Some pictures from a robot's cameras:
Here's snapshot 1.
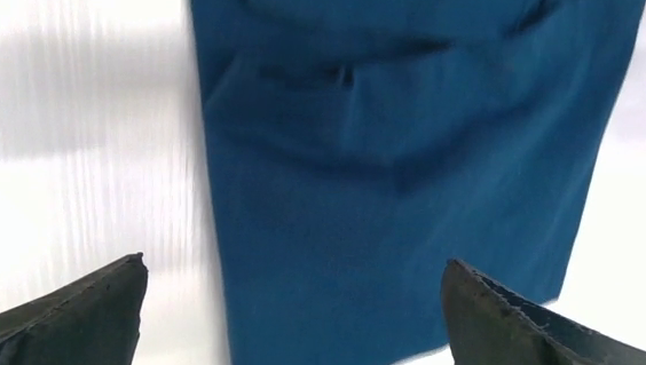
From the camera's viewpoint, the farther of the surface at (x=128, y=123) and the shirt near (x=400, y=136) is the shirt near (x=400, y=136).
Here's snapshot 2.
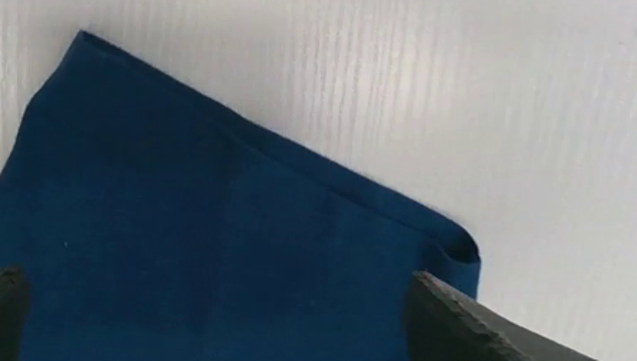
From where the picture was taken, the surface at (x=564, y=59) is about 21 centimeters away.
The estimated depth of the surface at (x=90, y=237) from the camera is 19 centimeters.
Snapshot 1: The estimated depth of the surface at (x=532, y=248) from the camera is 29 centimeters.
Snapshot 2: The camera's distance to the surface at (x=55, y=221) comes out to 18 centimeters.
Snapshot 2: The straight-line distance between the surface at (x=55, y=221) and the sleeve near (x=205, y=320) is 6 centimeters.
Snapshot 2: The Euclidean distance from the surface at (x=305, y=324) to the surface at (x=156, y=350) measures 5 centimeters.
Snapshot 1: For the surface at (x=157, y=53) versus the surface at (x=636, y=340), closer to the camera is the surface at (x=157, y=53).
